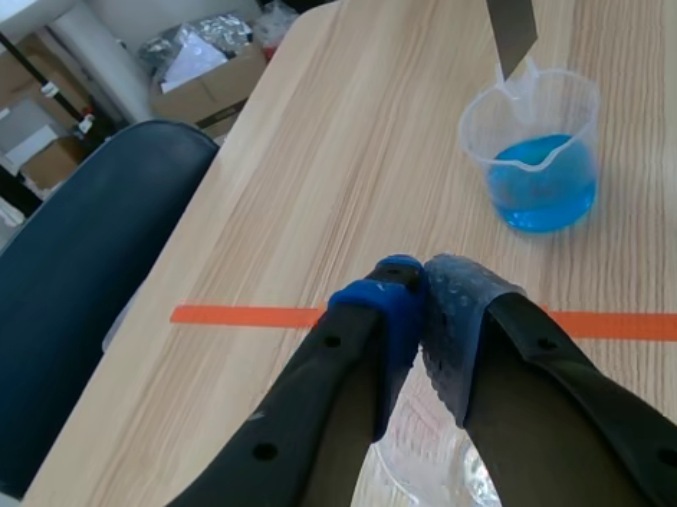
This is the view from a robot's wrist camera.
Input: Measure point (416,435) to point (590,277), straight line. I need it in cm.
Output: 16.0
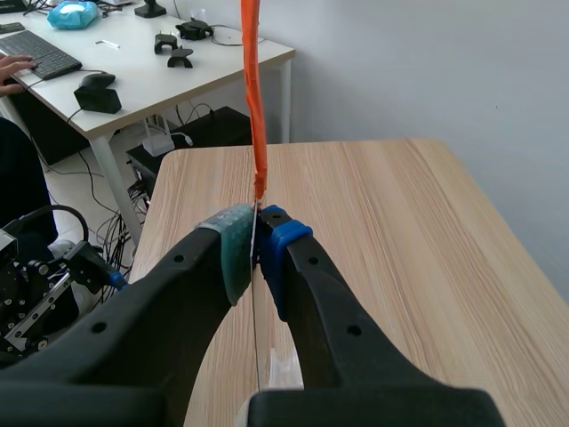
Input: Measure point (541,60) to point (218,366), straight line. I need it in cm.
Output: 83.5
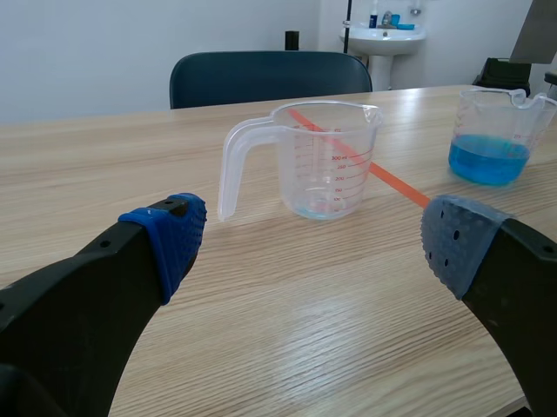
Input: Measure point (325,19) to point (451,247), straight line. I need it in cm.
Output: 259.7
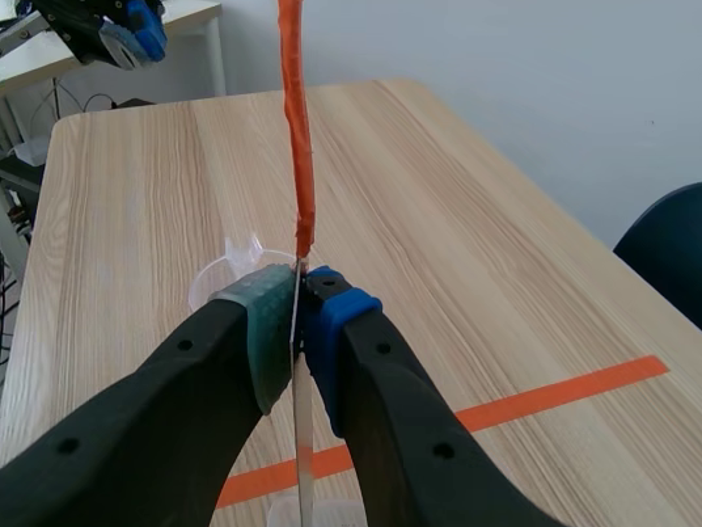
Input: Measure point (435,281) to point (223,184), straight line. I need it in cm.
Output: 30.0
